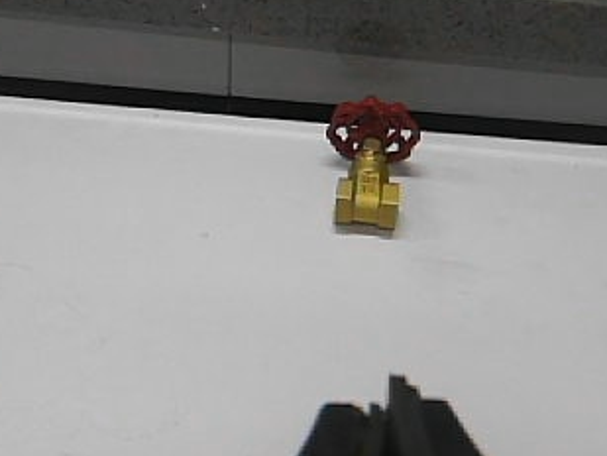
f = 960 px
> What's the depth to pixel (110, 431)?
Around 16.0 in.
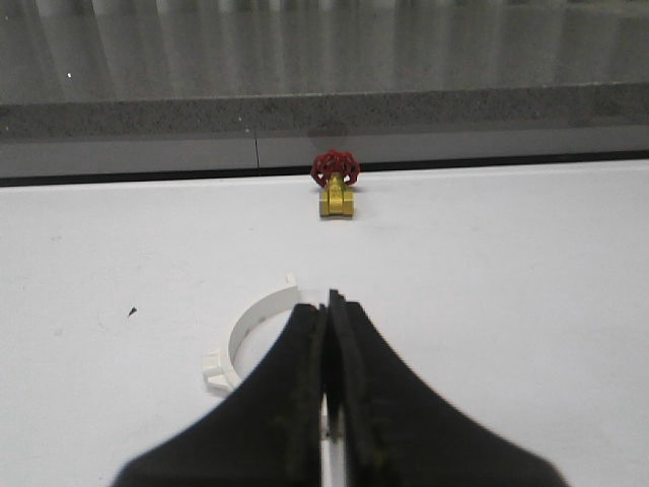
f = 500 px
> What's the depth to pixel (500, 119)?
Around 21.9 in.
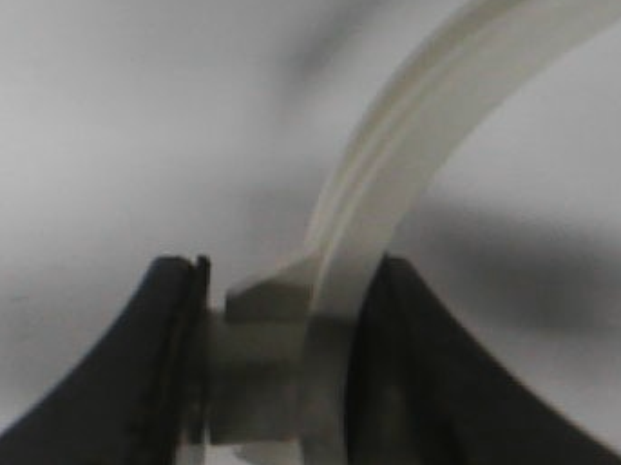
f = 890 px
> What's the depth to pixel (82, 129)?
Around 6.4 in.
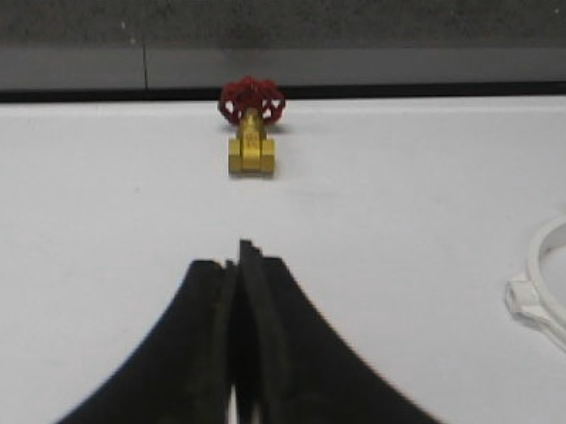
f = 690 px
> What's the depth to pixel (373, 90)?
Around 23.8 in.
